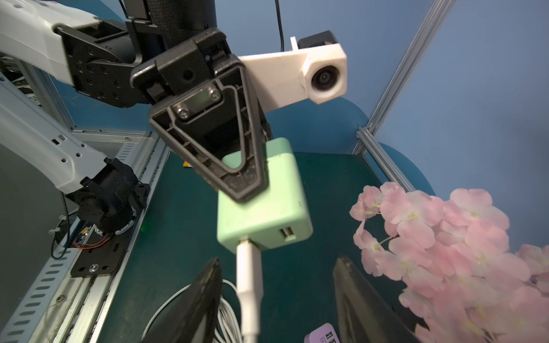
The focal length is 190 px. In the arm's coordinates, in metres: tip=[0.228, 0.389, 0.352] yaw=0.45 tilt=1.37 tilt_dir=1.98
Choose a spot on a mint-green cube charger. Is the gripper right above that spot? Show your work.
Mint-green cube charger: at (261, 213)
Going straight down, the gripper lands: below the image
Gap right in the image ≈ -0.017 m
Gap up in the image ≈ 0.011 m
Image right, in the arm's axes = (cos(yaw), sin(yaw)) = (cos(0.45), sin(0.45)) = (0.900, 0.435)
Image up, in the arm's axes = (-sin(yaw), cos(yaw)) = (-0.435, 0.900)
Move = gap right × image right + gap up × image up = -0.017 × (0.900, 0.435) + 0.011 × (-0.435, 0.900) = (-0.020, 0.003) m
New position = tip + move = (0.228, 0.389) + (-0.020, 0.003) = (0.208, 0.392) m
Length of the move = √((-0.020)² + 0.003²) = 0.02022 m
Lined up (within 0.02 m)? 0.02022 ≥ 0.02, so no
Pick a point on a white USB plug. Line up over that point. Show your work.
White USB plug: at (249, 267)
Going straight down, the gripper lands: below the image
Gap right in the image ≈ -0.019 m
Gap up in the image ≈ -0.005 m (measured parallel to the ground, though from here the point appears above the landing spot)
Image right, in the arm's axes = (cos(yaw), sin(yaw)) = (cos(0.45), sin(0.45)) = (0.900, 0.435)
Image up, in the arm's axes = (-sin(yaw), cos(yaw)) = (-0.435, 0.900)
Move = gap right × image right + gap up × image up = -0.019 × (0.900, 0.435) + (-0.005) × (-0.435, 0.900) = (-0.015, -0.013) m
New position = tip + move = (0.228, 0.389) + (-0.015, -0.013) = (0.213, 0.376) m
Length of the move = √((-0.015)² + (-0.013)²) = 0.01985 m
Lined up to begin with (within 0.02 m)? 0.01985 < 0.02, so yes
